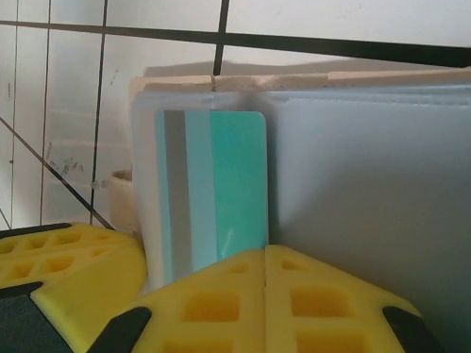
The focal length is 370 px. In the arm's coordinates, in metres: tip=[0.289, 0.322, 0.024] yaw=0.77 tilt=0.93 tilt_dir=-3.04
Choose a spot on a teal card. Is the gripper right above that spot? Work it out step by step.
Teal card: pixel (210, 150)
Going straight down, the gripper lands at: (298, 257)
Gap right in the picture: about -0.019 m
Gap up in the picture: about 0.029 m
Picture right, in the arm's axes = (cos(yaw), sin(yaw)) = (cos(0.77), sin(0.77)) = (0.718, 0.696)
Picture up, in the arm's axes = (-sin(yaw), cos(yaw)) = (-0.696, 0.718)
Move = gap right * picture right + gap up * picture up = -0.019 * (0.718, 0.696) + 0.029 * (-0.696, 0.718) = (-0.034, 0.008) m
Target = tip + move = (0.289, 0.322) + (-0.034, 0.008) = (0.255, 0.330) m
Length of the move = sqrt((-0.034)^2 + 0.008^2) = 0.035 m
Lined up (within 0.02 m)? 0.035 >= 0.02, so no
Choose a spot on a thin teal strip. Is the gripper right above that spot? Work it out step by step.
Thin teal strip: pixel (202, 199)
Going straight down, the gripper lands at: (298, 257)
Gap right in the picture: about -0.026 m
Gap up in the picture: about 0.015 m
Picture right, in the arm's axes = (cos(yaw), sin(yaw)) = (cos(0.77), sin(0.77)) = (0.718, 0.696)
Picture up, in the arm's axes = (-sin(yaw), cos(yaw)) = (-0.696, 0.718)
Move = gap right * picture right + gap up * picture up = -0.026 * (0.718, 0.696) + 0.015 * (-0.696, 0.718) = (-0.029, -0.007) m
Target = tip + move = (0.289, 0.322) + (-0.029, -0.007) = (0.260, 0.315) m
Length of the move = sqrt((-0.029)^2 + (-0.007)^2) = 0.030 m
Lined up (within 0.02 m)? 0.030 >= 0.02, so no
